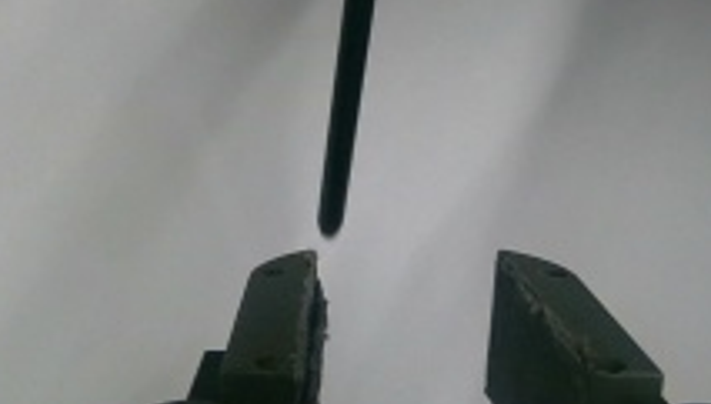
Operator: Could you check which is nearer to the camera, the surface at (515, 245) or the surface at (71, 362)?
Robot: The surface at (71, 362).
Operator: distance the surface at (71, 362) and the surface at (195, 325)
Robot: Best guess: 3.3 cm.
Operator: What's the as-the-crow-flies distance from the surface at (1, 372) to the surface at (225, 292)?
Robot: Straight line: 6.1 cm.
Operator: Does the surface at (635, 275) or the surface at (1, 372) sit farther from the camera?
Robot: The more distant is the surface at (635, 275).
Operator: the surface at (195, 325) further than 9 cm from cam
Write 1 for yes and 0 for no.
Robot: 1
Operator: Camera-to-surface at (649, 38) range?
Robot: That's 27.2 cm.
